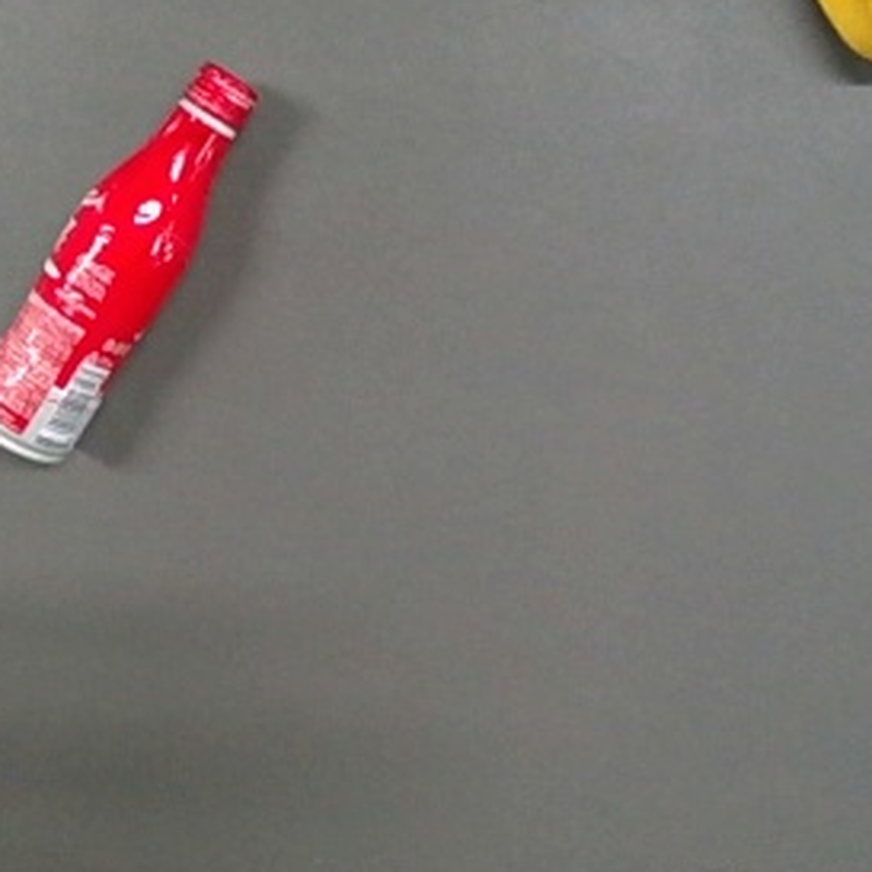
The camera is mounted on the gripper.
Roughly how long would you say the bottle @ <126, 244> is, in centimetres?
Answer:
~18.7 cm
